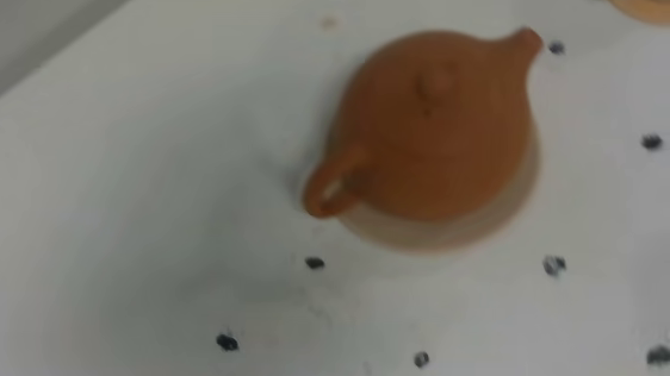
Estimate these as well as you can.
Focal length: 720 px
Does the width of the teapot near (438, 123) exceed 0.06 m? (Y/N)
Y.
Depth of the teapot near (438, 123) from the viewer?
The teapot near (438, 123) appears at a camera distance of 0.318 m.
